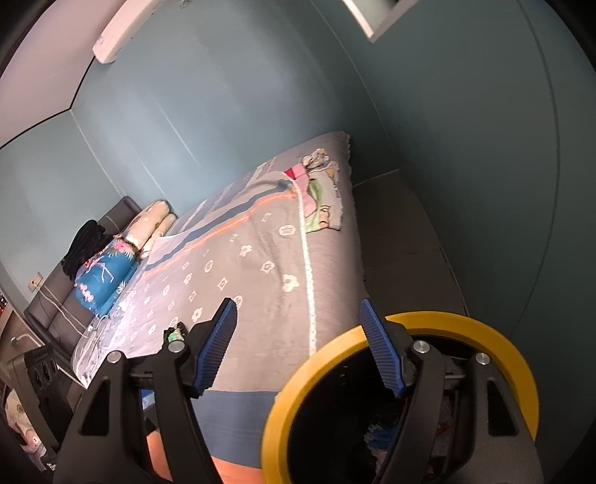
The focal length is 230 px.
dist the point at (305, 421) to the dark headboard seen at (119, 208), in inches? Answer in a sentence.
In the real scene, the point at (305, 421) and the dark headboard seen at (119, 208) are separated by 110.9 in, point to point.

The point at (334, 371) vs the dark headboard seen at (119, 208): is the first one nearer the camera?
yes

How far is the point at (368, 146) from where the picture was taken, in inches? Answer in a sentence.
The point at (368, 146) has a depth from the camera of 59.1 in.

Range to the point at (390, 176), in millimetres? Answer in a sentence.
The distance from the camera to the point at (390, 176) is 1540 mm.

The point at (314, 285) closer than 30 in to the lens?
yes

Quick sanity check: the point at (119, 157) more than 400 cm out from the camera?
no

